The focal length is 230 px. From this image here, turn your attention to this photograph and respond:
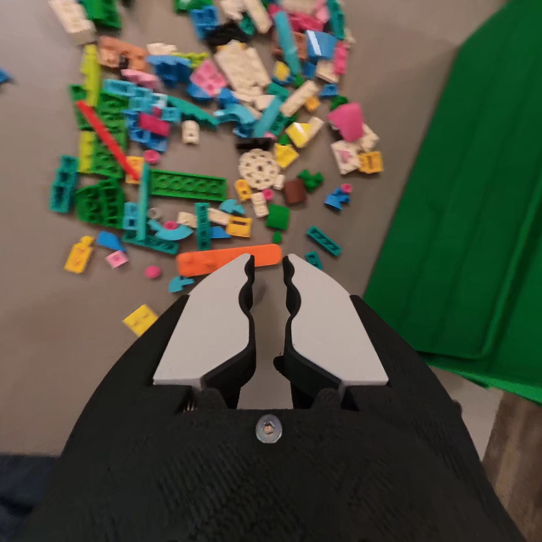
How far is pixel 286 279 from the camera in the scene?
0.12m

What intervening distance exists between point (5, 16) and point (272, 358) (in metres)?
0.26

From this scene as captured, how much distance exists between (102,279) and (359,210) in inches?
7.85

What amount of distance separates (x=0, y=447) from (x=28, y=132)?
0.19m

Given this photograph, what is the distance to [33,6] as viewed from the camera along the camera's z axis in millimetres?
127

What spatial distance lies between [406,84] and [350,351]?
24.7cm

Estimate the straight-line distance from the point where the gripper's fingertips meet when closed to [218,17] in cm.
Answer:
16.7

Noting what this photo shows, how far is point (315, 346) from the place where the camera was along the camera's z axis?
0.239 feet

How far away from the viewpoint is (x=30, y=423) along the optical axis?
140mm

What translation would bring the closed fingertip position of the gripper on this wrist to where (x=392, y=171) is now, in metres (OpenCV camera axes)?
(0.109, -0.080, 0.058)

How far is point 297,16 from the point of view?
16.3 cm

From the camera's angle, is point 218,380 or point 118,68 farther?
point 118,68

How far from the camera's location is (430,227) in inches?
6.32

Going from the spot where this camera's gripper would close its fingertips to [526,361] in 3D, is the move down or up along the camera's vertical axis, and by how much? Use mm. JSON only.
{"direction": "down", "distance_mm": 44}

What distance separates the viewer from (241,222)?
0.17 meters

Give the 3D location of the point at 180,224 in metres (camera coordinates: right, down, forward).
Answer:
(-0.061, -0.032, 0.154)

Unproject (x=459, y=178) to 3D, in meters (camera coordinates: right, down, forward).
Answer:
(0.127, -0.062, 0.153)

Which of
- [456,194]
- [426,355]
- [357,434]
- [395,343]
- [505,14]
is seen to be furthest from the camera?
[505,14]

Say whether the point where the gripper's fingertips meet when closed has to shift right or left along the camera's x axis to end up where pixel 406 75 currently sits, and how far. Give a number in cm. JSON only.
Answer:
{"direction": "right", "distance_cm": 11.9}

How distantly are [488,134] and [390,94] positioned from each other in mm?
89

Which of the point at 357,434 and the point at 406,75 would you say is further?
the point at 406,75

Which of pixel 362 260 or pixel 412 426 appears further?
pixel 362 260

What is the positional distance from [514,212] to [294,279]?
11.5 centimetres

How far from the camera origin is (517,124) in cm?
12.9

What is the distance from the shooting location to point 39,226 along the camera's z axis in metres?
0.13

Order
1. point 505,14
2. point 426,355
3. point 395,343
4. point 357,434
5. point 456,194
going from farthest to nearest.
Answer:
1. point 505,14
2. point 456,194
3. point 426,355
4. point 395,343
5. point 357,434

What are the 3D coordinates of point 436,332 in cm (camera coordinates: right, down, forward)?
(9.2, 3.5, 12.7)
